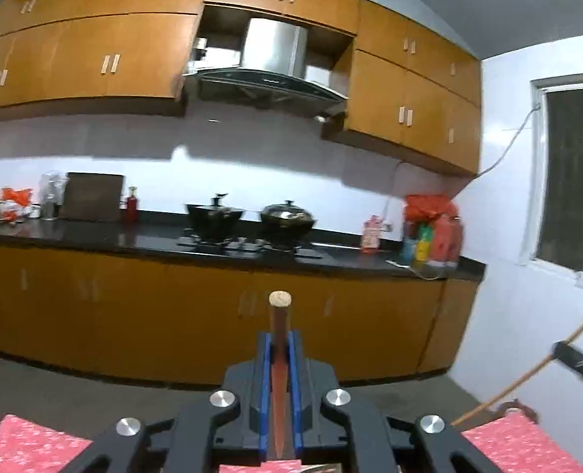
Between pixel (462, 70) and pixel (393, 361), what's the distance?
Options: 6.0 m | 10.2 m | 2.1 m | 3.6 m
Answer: 2.1 m
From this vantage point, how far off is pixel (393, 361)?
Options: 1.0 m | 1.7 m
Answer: 1.7 m
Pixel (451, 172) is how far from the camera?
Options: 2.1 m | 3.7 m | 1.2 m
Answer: 2.1 m
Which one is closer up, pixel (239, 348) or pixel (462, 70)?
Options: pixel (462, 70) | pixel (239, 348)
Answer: pixel (239, 348)
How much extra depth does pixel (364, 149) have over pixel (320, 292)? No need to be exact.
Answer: 0.5 m.
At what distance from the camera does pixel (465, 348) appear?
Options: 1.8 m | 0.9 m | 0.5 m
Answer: 1.8 m
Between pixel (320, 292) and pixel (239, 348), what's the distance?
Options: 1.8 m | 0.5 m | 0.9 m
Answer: 0.5 m
